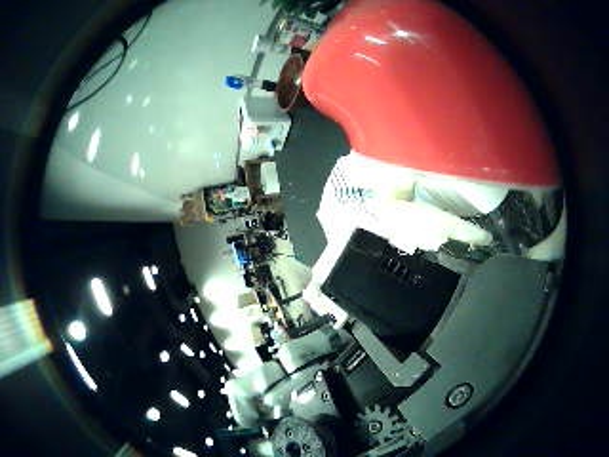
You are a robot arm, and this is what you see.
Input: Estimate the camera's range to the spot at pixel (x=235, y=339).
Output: That's 502 cm.
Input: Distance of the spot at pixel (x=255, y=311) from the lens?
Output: Estimated at 535 cm.
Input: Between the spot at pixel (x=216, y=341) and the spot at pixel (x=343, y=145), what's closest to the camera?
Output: The spot at pixel (x=343, y=145) is closer.
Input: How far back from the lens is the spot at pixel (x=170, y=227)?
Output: Somewhere near 465 cm.
